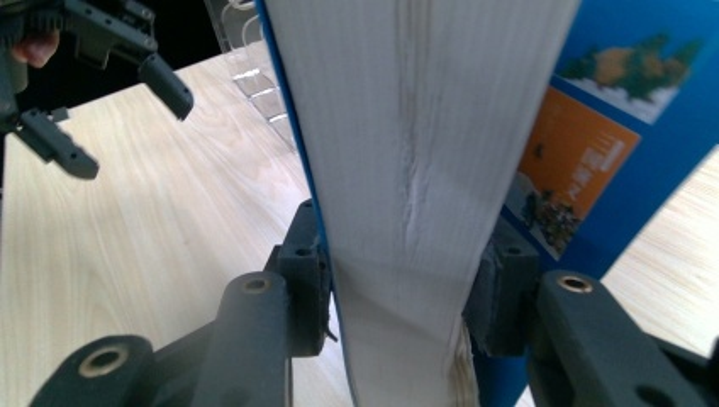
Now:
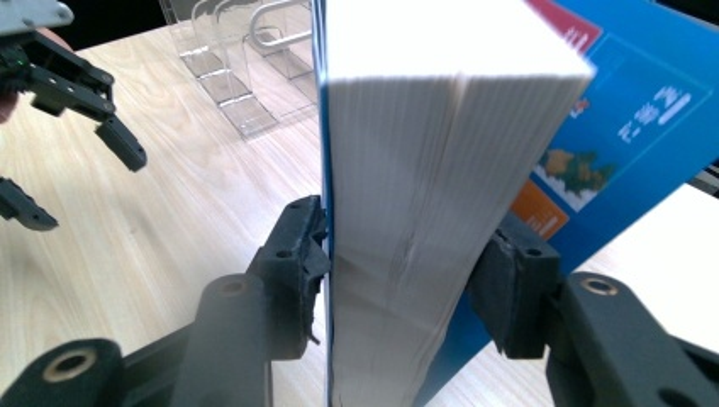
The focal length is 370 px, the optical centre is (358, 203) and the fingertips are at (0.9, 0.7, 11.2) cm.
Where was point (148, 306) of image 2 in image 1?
[198, 314]
